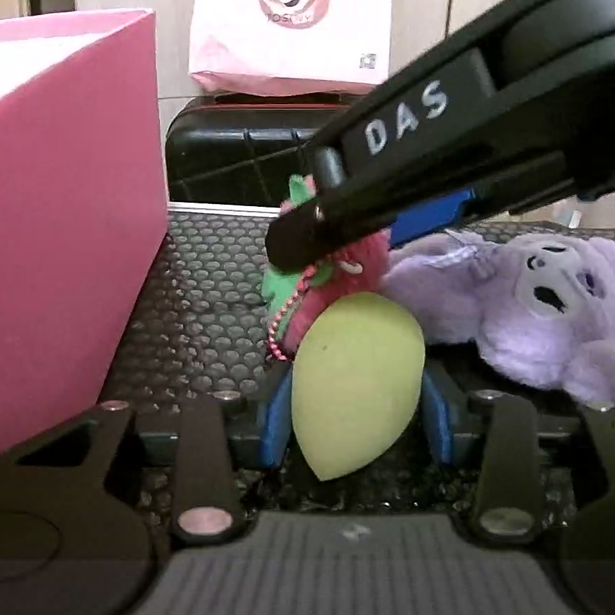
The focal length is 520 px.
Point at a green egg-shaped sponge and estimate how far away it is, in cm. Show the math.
Position in the image: (363, 354)
Opposite edges: (343, 475), (369, 293)
Span in pixels = sqrt((369 - 343)**2 + (475 - 293)**2) = 184 px
Physical span ~ 5.4 cm
Distance = focal length * physical span / span in pixels = 520 * 5.4 / 184 = 15.3 cm
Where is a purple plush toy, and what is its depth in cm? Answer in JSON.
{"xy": [539, 300], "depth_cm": 17.2}
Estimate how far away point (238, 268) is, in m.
0.23
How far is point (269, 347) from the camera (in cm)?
18.7
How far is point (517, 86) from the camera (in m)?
0.07
